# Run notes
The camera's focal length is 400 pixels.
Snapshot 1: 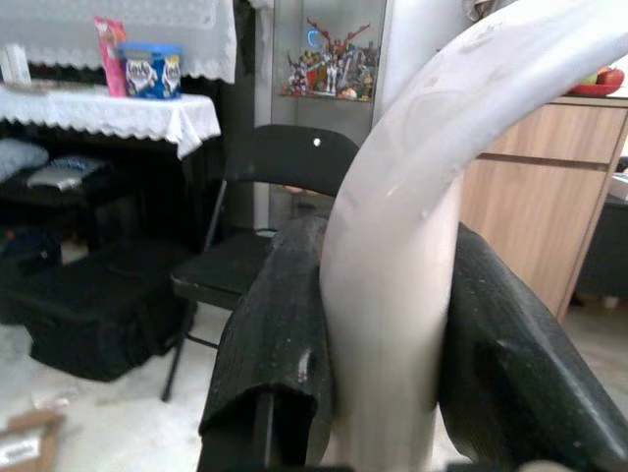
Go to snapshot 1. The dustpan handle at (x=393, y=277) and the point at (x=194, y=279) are 90 centimeters apart.
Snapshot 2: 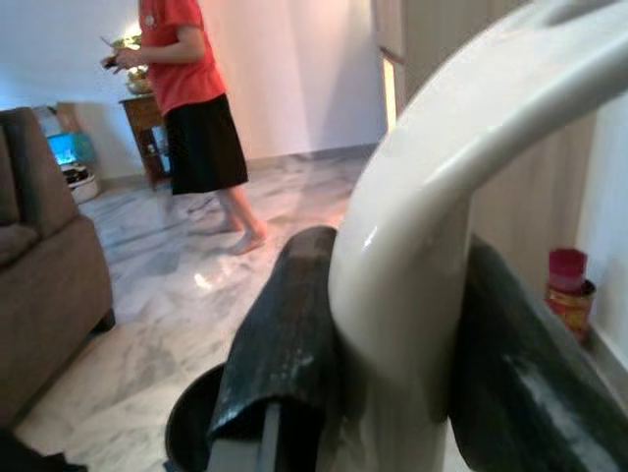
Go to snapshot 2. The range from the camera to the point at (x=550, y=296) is 95 centimeters.
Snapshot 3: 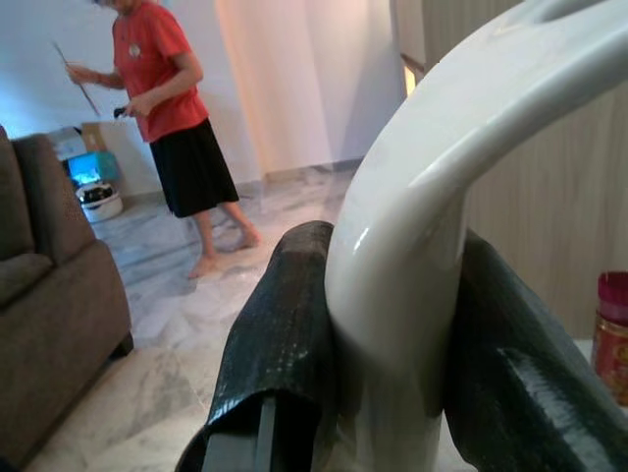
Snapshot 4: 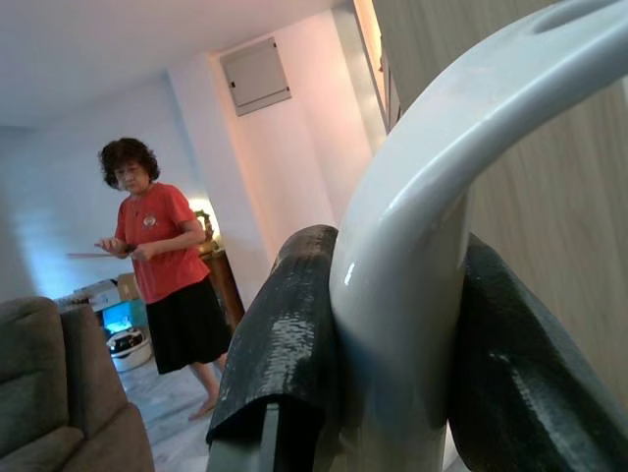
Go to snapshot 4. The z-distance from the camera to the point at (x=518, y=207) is 91 centimeters.
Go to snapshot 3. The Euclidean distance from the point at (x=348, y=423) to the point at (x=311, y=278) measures 3 centimeters.
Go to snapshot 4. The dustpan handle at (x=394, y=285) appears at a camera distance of 6 centimeters.
